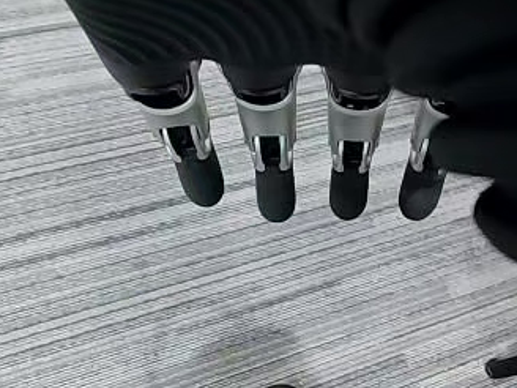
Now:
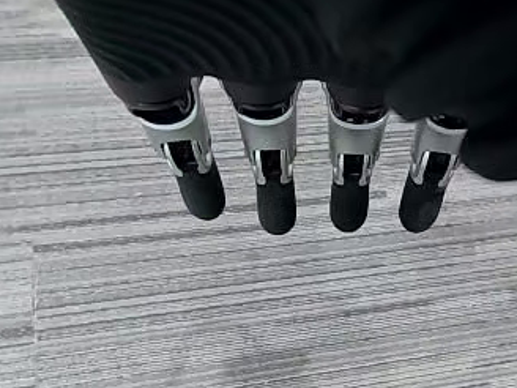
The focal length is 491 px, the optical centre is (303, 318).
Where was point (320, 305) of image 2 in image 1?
[223, 304]
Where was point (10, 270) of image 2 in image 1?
out of view
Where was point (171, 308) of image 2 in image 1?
[55, 336]
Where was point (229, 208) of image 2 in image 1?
[105, 216]
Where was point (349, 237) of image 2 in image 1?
[241, 228]
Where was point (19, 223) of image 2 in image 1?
out of view
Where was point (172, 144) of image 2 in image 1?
on the gripper
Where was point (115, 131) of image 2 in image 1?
out of view
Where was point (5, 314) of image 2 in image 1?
out of view
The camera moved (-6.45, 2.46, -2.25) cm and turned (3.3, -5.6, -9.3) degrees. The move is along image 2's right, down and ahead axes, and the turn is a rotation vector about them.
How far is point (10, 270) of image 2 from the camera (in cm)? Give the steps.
In image 1: out of view, so can't triangulate
Depth by eye ~ 60.3 cm
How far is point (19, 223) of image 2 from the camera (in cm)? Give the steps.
In image 1: out of view, so can't triangulate
Depth by eye ~ 62.1 cm
